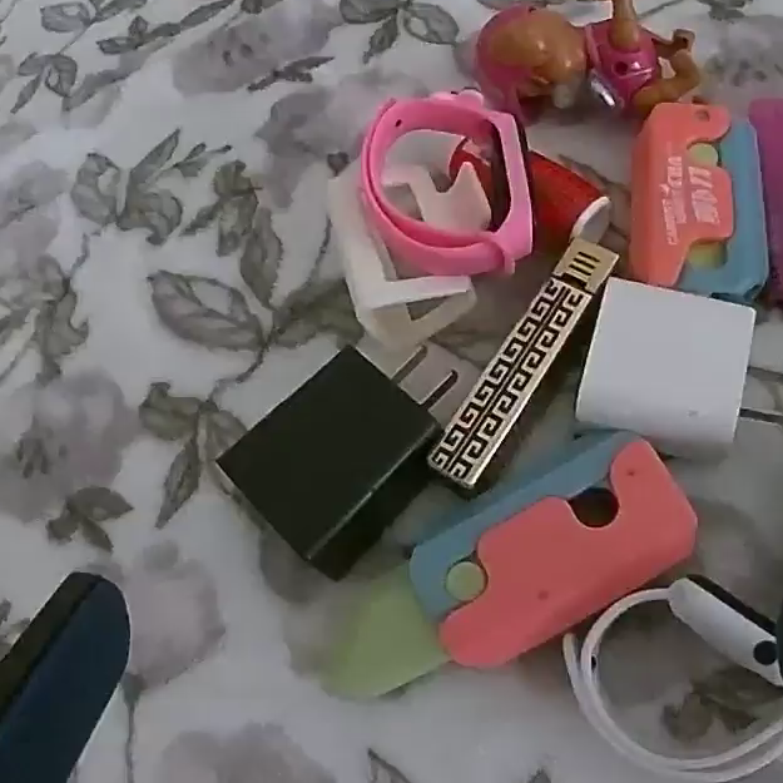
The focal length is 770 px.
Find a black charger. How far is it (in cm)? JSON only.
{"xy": [327, 460], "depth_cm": 20.0}
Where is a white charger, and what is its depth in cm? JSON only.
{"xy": [665, 366], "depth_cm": 19.1}
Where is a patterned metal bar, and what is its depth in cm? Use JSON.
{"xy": [521, 378], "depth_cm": 20.4}
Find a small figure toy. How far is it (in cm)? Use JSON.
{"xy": [578, 59], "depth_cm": 24.1}
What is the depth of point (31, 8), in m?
0.398
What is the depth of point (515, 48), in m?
0.238
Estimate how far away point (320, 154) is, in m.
0.280
